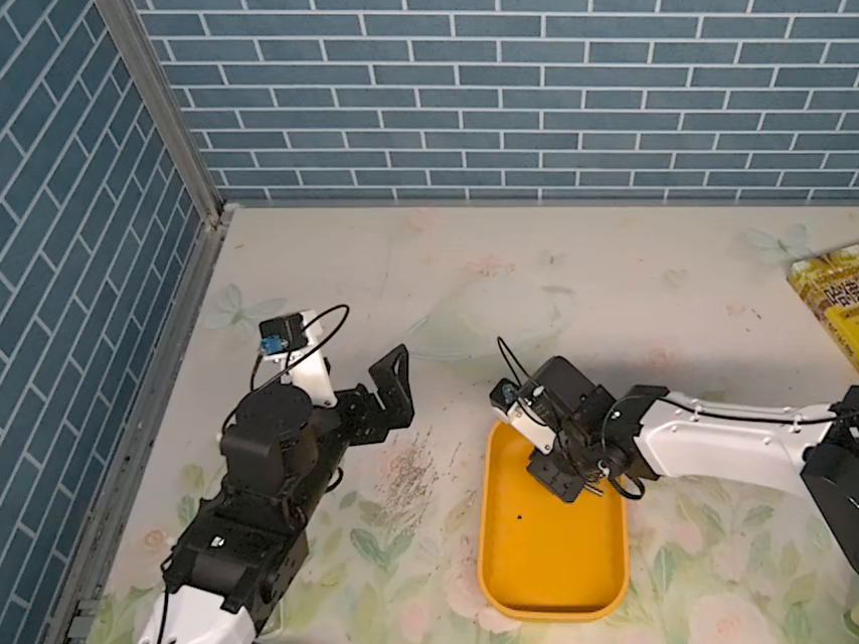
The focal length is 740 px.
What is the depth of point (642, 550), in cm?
87.5
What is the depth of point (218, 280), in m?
1.136
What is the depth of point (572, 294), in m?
1.117
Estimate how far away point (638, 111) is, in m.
1.125
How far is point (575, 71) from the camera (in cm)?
107.5
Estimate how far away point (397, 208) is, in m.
1.274
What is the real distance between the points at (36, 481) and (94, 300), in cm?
22.9
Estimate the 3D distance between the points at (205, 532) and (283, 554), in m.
0.061
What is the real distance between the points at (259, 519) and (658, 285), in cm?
71.2
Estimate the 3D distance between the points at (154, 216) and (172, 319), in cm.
16.0
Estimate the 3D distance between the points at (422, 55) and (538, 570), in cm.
70.2
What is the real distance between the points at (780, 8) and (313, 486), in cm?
83.6
